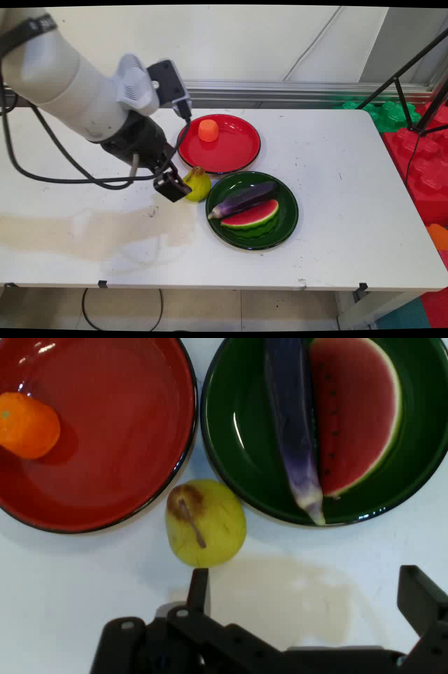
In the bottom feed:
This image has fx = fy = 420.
How far off is the pear at (204, 522) from whoever took this picture? In inches, please. Answer in a sentence.
It's roughly 13.2 in from the lens.
How far off is the spot at pixel (316, 365) from whoever took this picture? In inches, please. Answer in a sentence.
It's roughly 15.6 in from the lens.
How far off is the spot at pixel (191, 536) from whoever took this picture? In inches, please. Answer in a sentence.
It's roughly 13.2 in from the lens.
